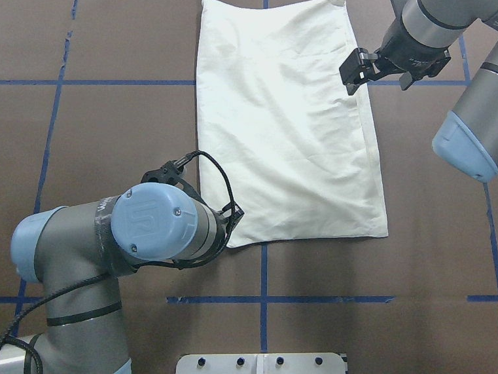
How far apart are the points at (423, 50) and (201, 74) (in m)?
0.46
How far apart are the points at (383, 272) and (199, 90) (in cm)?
46.6
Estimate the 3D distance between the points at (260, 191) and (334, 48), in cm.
32.7
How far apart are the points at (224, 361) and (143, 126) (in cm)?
43.2
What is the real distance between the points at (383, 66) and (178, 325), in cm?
51.6
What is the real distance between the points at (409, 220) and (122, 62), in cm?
62.5
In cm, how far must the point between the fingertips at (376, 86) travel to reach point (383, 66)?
9.2
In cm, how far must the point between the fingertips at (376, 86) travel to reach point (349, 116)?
14.9
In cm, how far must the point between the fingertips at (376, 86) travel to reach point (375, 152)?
16.0
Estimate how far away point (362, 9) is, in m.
0.97
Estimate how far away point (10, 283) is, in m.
0.76
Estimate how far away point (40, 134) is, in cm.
85.5
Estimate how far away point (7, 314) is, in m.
0.74
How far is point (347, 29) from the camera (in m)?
0.94
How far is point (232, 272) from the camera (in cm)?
77.0
